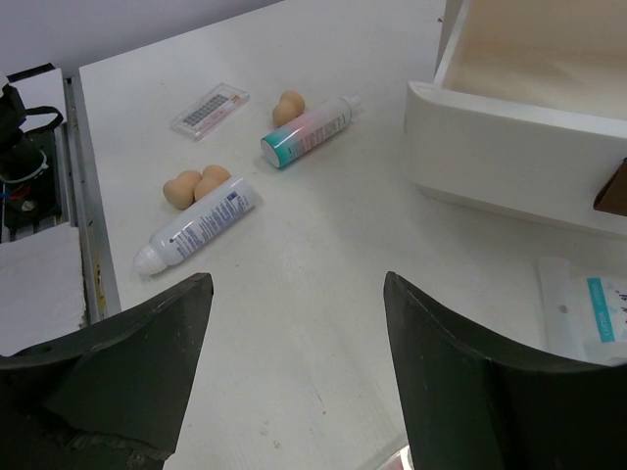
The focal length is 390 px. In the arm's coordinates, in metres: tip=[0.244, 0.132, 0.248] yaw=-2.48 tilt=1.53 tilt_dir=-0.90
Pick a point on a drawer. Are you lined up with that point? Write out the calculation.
Drawer: at (516, 127)
Where the gripper would land if lowered vertically: (326, 419)
Error right in the picture ≈ 0.122 m
Error up in the picture ≈ 0.109 m
Picture right, in the arm's axes = (cos(yaw), sin(yaw)) = (cos(-2.48), sin(-2.48)) = (-0.789, -0.614)
Picture up, in the arm's axes = (-sin(yaw), cos(yaw)) = (0.614, -0.789)
Move = error right × picture right + error up × picture up = 0.122 × (-0.789, -0.614) + 0.109 × (0.614, -0.789) = (-0.029, -0.161) m
Target = tip + move = (0.244, 0.132) + (-0.029, -0.161) = (0.215, -0.029) m
Distance to move = √((-0.029)² + (-0.161)²) = 0.164 m
Lined up (within 0.02 m)? 0.164 ≥ 0.02, so no
